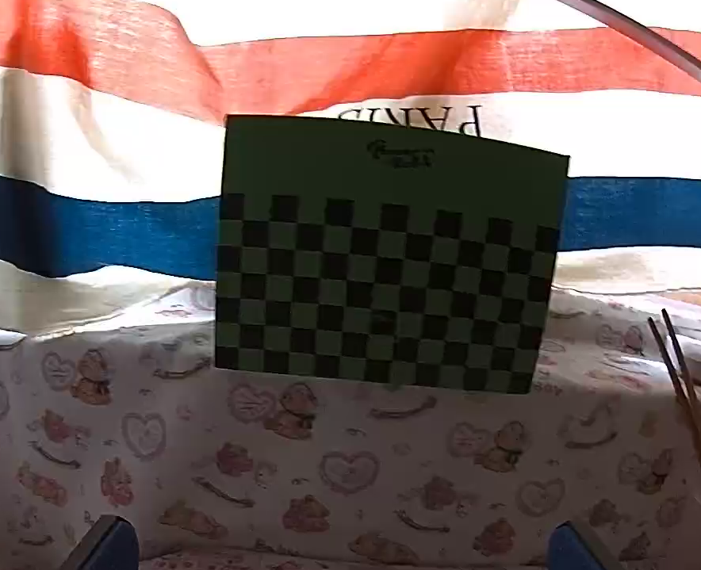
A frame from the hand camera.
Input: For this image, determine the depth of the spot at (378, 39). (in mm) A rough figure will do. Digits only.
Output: 303
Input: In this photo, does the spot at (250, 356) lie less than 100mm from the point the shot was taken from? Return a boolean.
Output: False
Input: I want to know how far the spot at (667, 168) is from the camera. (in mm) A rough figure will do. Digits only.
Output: 357
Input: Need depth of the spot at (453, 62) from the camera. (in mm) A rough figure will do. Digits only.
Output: 376
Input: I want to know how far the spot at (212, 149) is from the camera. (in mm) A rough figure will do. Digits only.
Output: 297
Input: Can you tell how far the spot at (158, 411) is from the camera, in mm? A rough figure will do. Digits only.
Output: 273
